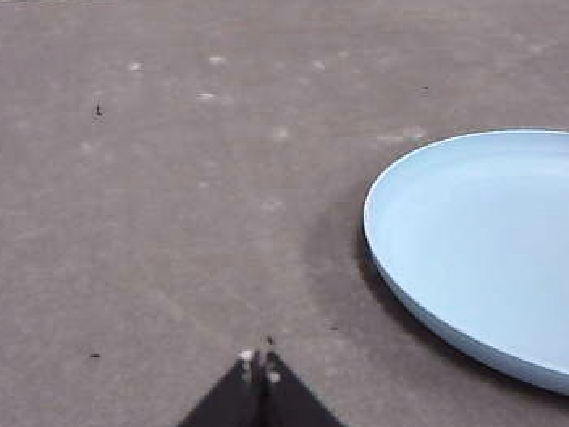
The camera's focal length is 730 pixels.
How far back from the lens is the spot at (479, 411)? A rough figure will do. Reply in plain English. The spot at (479, 411) sits 279 mm from the camera.
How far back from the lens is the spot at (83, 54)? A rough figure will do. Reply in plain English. The spot at (83, 54) sits 594 mm from the camera.
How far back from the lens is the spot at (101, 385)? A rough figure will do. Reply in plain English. The spot at (101, 385) sits 285 mm from the camera.
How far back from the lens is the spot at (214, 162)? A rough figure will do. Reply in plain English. The spot at (214, 162) sits 443 mm from the camera.
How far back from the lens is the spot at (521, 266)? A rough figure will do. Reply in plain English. The spot at (521, 266) sits 350 mm from the camera.
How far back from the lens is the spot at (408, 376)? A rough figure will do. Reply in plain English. The spot at (408, 376) sits 294 mm from the camera.
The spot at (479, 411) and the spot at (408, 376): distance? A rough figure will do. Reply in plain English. The straight-line distance between the spot at (479, 411) and the spot at (408, 376) is 30 mm.
